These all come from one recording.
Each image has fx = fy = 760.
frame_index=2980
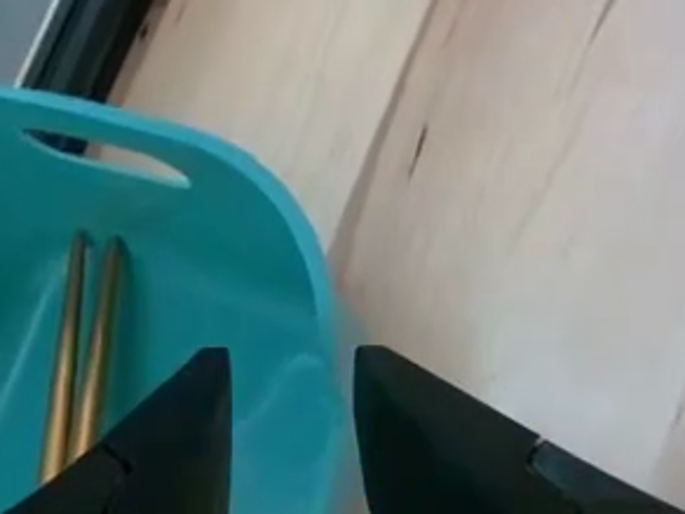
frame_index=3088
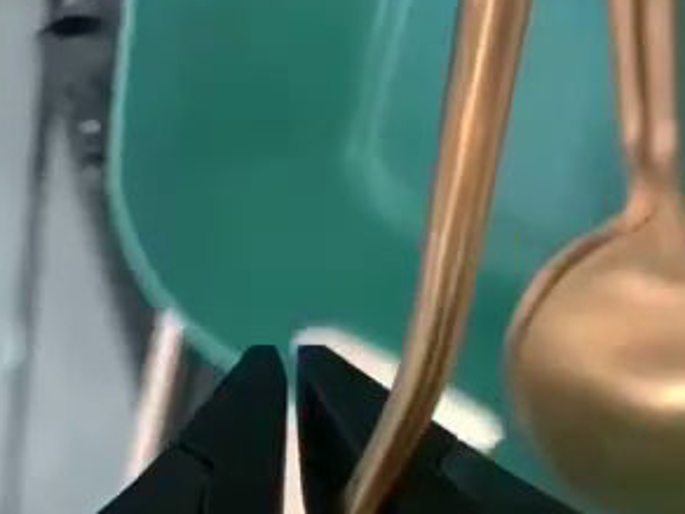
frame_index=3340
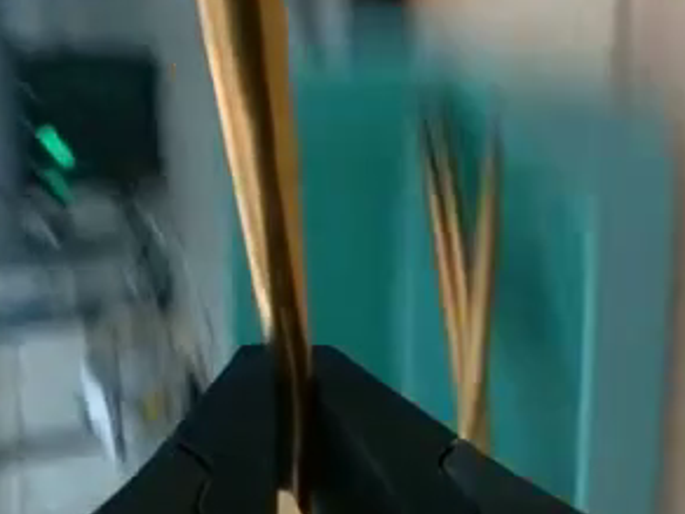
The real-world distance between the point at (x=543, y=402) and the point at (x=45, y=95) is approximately 246.9cm.
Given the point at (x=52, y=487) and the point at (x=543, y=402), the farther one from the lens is the point at (x=52, y=487).
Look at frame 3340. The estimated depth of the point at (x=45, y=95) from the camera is 243.1cm.
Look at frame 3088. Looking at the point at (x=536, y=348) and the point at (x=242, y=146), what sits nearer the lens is the point at (x=536, y=348).
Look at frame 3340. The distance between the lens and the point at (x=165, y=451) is 7.1cm.
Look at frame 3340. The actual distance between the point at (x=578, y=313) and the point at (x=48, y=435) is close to 322.3cm.
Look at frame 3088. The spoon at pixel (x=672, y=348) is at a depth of 12.8cm.
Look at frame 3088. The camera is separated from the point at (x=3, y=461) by 218.4cm.
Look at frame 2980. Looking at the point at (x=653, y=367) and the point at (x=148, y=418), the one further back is the point at (x=653, y=367).
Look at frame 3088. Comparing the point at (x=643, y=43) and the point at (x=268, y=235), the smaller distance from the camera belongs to the point at (x=643, y=43).
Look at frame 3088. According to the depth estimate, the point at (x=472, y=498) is 6.6cm from the camera.
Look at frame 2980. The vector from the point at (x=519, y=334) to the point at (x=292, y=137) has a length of 8.4cm.
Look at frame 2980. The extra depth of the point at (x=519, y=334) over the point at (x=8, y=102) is 3.6cm.
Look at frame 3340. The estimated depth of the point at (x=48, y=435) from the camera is 310.8cm.
